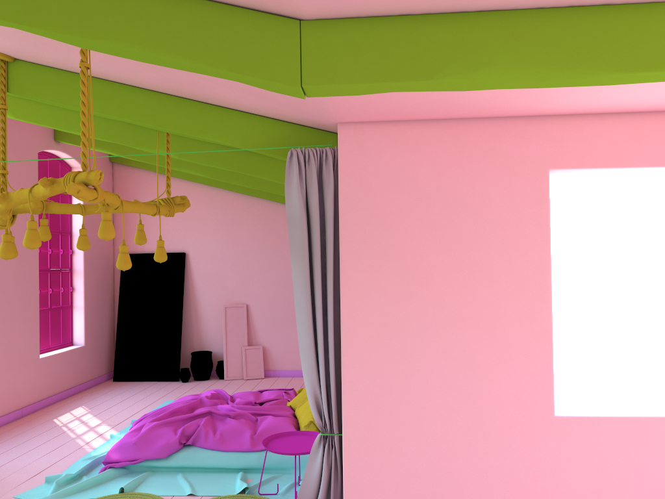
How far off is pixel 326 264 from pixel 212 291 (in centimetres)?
653

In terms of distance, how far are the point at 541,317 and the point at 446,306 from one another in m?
0.63

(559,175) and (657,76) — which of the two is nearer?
(657,76)

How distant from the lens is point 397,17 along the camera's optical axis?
2.25 m

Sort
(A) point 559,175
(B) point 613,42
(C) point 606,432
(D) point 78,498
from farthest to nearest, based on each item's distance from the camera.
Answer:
(D) point 78,498 → (A) point 559,175 → (C) point 606,432 → (B) point 613,42

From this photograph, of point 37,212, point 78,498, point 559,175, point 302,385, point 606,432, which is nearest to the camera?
point 606,432

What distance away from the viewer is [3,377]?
727 centimetres

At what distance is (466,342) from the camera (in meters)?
3.88

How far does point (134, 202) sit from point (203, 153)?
2.39m

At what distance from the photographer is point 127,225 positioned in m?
10.3

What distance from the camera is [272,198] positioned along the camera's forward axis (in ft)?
32.7

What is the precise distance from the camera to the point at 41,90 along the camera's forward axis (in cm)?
450

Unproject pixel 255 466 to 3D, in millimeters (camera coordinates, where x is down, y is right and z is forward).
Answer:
(1979, -723, 5413)

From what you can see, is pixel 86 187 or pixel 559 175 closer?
pixel 86 187

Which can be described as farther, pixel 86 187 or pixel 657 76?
pixel 86 187

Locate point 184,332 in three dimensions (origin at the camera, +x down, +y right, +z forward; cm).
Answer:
(135, -263, 1021)

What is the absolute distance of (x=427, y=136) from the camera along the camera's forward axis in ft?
12.9

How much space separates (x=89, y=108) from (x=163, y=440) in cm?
335

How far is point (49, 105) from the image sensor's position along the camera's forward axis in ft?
21.6

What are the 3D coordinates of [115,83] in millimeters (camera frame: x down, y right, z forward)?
(-1334, -1679, 4451)

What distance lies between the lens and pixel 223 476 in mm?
5346

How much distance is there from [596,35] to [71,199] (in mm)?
8848

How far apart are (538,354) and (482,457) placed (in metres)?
0.78
